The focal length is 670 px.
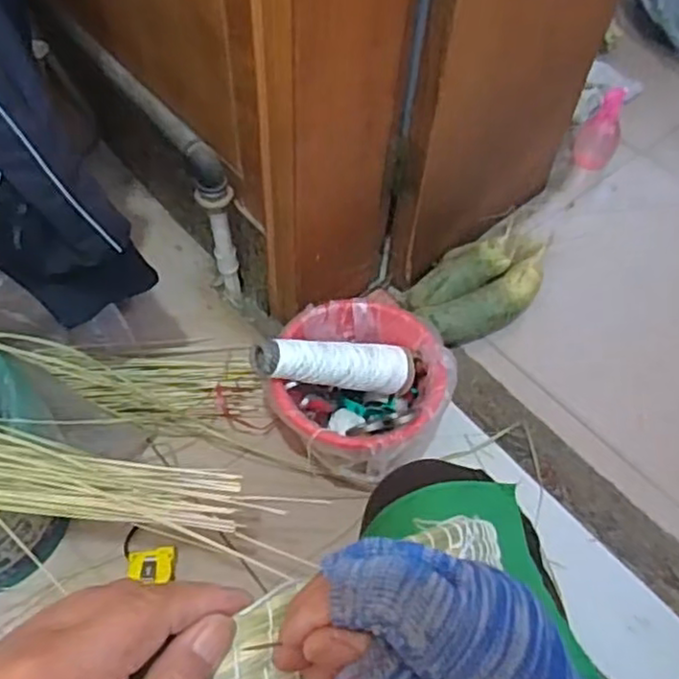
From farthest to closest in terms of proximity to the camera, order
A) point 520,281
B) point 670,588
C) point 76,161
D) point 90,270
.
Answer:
point 520,281, point 670,588, point 90,270, point 76,161

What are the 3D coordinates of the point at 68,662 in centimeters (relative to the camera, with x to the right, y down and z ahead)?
(-8.0, 9.5, 19.3)

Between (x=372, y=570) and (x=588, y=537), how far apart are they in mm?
838

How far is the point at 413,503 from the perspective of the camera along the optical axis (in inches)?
22.37

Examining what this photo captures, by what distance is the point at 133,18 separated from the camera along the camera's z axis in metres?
0.949

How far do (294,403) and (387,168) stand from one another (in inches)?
14.37

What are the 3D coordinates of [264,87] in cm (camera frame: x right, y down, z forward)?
(-8.4, -27.8, 75.7)

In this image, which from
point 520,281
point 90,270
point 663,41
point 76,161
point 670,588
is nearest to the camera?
point 76,161

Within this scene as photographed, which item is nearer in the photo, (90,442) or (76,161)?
(76,161)

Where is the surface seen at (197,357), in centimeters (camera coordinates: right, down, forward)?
(-22.3, 3.0, 104.6)

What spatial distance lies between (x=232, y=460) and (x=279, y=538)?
0.432 feet

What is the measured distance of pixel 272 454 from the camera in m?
0.976

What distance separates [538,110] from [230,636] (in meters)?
1.043

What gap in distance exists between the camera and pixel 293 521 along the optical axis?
36.58 inches

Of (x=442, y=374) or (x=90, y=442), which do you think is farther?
(x=90, y=442)

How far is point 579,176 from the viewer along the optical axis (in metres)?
1.363

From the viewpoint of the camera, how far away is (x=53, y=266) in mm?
768

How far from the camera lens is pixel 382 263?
3.836ft

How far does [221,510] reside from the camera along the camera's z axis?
66.8cm

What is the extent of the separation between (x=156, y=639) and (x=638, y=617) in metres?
0.862

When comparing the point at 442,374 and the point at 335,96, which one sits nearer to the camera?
the point at 335,96

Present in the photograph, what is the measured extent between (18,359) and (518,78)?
0.761 meters

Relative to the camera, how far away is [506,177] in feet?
3.818
